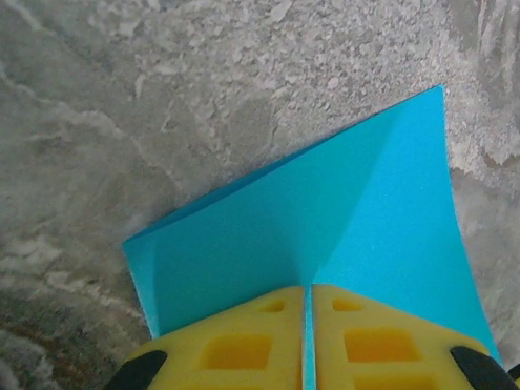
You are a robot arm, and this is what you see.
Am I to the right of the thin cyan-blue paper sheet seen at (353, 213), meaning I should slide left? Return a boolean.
false
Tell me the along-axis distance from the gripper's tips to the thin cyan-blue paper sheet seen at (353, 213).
approximately 0.7in
